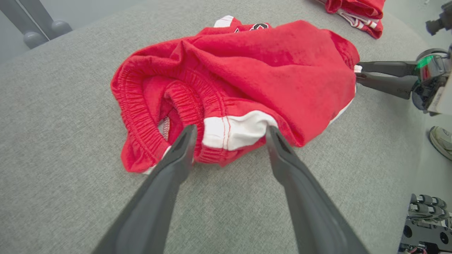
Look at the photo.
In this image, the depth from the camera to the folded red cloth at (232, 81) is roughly 12.6 centimeters.
